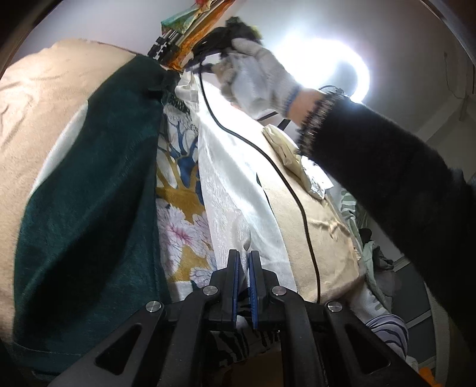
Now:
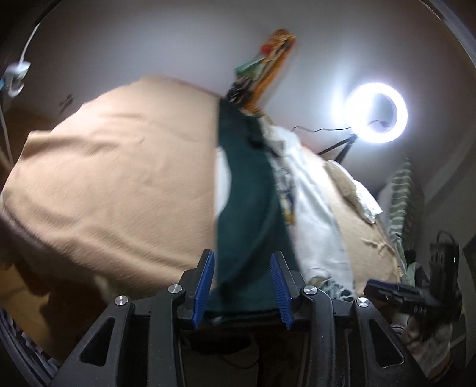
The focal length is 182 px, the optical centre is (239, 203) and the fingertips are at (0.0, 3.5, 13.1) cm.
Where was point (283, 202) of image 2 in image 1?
[168, 170]
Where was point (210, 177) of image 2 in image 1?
[50, 141]
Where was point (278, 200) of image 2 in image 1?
[152, 162]
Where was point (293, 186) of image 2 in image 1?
[197, 147]
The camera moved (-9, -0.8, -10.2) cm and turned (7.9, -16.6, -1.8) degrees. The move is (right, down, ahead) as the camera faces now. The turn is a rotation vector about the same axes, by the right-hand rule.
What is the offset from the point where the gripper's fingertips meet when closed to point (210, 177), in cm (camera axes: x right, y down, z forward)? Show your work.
Match in image 1: (50, 141)
Lens distortion: too large to triangulate
Depth by eye ~ 23.6 cm
Right of the camera = (x - centre x) * depth / focal length = (210 - 239) * 23.6 / 182 = -3.8 cm
Down from the camera = (y - centre y) * depth / focal length = (177 - 203) * 23.6 / 182 = -3.4 cm
From the fingertips = (right, down, depth) - fingertips = (-3.8, -3.4, 23.6) - (0.0, 3.5, 13.1) = (-3.8, -6.9, 10.5) cm
Is that point where the fingertips would close? no
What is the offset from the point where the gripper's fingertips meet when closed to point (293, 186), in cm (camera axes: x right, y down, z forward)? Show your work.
Match in image 1: (197, 147)
Lens distortion: too large to triangulate
Depth by eye ~ 34.5 cm
Right of the camera ~ 10.6 cm
Down from the camera ~ -3.5 cm
From the fingertips = (right, down, depth) - fingertips = (10.6, -3.5, 34.5) - (0.0, 3.5, 13.1) = (10.6, -7.0, 21.4) cm
Is that point where the fingertips would close? no
